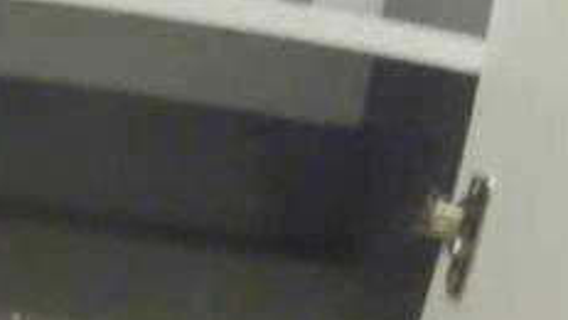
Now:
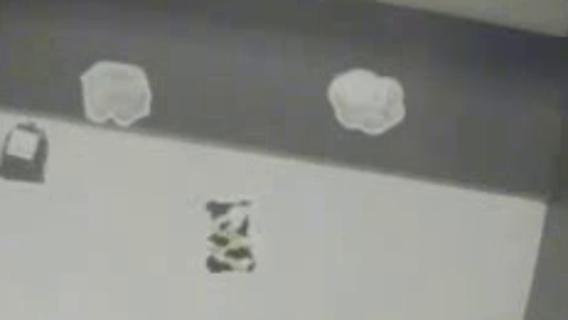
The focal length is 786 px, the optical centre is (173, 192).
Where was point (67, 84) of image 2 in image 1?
out of view
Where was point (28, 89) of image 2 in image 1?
out of view
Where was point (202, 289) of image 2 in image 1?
out of view
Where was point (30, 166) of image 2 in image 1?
out of view
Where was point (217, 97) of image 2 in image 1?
out of view
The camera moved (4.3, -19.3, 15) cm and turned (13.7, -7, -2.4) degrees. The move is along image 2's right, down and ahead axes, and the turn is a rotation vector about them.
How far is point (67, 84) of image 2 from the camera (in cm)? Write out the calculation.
Match in image 1: out of view, so can't triangulate
Depth ~ 50.8 cm
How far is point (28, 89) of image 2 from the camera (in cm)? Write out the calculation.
Match in image 1: out of view, so can't triangulate
Depth ~ 51.0 cm
